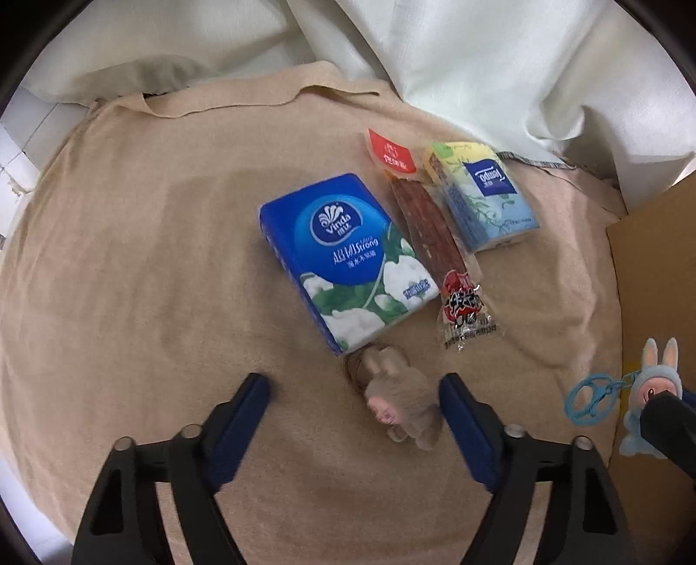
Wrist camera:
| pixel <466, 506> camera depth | 10.7 cm |
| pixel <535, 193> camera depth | 16.5 cm |
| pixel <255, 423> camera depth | 9.3 cm |
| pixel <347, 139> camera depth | 16.3 cm |
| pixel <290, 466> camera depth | 11.0 cm |
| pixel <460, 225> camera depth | 13.7 cm |
